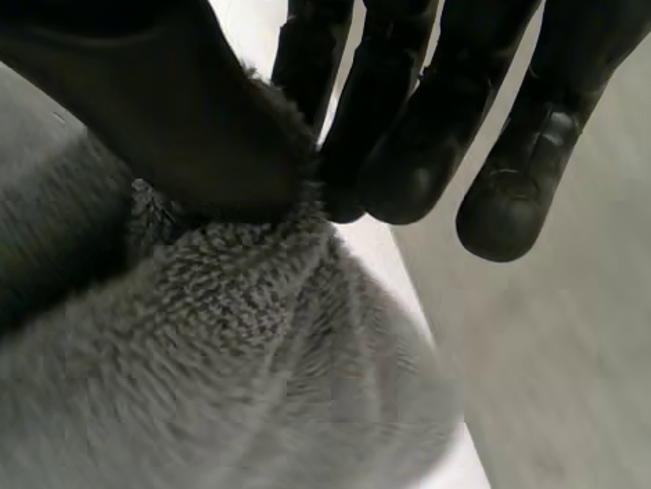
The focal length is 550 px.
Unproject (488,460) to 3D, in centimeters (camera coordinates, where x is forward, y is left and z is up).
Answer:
(62.5, -19.0, -25.2)

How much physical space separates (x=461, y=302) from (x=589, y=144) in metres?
0.238

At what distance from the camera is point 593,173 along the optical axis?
62.9 centimetres

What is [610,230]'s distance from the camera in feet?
1.996

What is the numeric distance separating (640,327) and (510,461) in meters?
0.207

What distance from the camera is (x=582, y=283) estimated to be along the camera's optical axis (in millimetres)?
612

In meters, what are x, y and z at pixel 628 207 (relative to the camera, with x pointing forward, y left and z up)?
(0.602, -0.335, 0.041)

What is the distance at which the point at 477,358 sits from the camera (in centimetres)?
65.8

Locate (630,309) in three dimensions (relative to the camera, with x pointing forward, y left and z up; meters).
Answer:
(0.582, -0.329, -0.070)

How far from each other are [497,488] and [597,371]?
0.174 meters

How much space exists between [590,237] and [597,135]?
12.1 centimetres

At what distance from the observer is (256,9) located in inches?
27.60

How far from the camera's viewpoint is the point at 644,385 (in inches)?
22.08

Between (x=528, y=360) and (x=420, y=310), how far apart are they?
14.3 cm

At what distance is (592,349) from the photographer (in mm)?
594

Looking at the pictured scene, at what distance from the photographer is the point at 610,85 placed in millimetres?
638

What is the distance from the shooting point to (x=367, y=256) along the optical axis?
0.647 m

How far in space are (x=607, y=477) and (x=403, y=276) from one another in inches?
12.46
